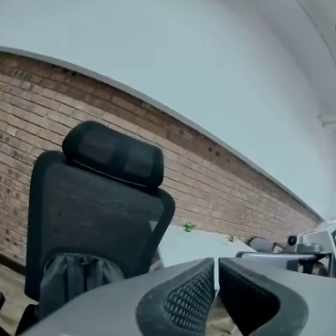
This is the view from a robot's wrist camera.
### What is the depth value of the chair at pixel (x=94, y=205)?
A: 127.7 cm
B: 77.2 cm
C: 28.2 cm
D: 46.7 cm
D

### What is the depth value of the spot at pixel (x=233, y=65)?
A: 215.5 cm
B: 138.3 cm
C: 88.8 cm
C

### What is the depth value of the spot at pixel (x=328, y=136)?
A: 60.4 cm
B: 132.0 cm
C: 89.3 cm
B

